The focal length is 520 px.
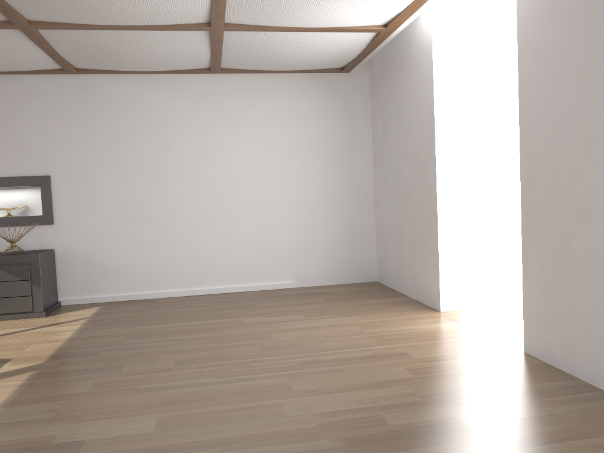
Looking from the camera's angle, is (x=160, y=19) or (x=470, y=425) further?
(x=160, y=19)

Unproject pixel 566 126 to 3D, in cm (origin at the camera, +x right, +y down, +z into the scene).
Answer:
(140, -53, 277)

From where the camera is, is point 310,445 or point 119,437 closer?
point 310,445

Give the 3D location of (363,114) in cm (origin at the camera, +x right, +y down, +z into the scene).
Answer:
(70, -128, 600)

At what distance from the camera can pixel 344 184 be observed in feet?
19.7

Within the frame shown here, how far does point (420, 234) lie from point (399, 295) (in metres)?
0.77

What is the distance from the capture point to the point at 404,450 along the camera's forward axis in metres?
2.09

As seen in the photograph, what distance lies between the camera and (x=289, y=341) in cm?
375

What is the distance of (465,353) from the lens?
3307 mm

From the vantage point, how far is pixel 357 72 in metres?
5.96

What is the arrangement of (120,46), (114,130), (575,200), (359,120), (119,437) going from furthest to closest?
1. (359,120)
2. (114,130)
3. (120,46)
4. (575,200)
5. (119,437)

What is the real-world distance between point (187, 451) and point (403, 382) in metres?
1.23

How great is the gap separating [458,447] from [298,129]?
4320 mm

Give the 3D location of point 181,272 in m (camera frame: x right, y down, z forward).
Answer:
(-1.32, 0.50, 5.73)

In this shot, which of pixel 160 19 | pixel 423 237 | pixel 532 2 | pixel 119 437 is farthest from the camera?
pixel 423 237

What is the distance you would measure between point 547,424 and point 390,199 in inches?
136

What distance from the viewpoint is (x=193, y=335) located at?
403 centimetres

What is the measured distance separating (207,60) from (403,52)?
186 centimetres

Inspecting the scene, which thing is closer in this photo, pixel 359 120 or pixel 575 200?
pixel 575 200

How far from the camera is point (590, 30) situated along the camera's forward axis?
101 inches

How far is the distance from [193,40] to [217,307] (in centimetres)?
244

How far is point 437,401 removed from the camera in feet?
8.41

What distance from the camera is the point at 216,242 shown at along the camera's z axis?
5.78 meters
